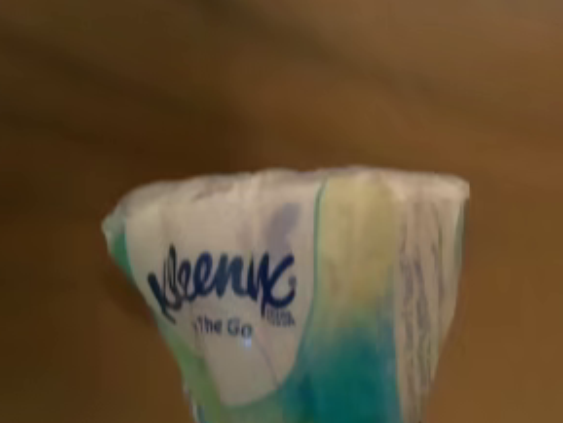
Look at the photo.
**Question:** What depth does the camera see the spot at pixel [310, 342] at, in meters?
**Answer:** ~0.071 m

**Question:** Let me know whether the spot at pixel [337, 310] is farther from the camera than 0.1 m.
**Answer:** no

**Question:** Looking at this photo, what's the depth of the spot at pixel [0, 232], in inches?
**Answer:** ~5.3 in

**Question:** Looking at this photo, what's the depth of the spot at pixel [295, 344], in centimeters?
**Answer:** ~7.1 cm

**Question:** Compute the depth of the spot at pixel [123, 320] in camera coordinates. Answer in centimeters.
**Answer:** ~15.0 cm

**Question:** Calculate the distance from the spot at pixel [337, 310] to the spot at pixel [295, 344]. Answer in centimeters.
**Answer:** ~0.6 cm

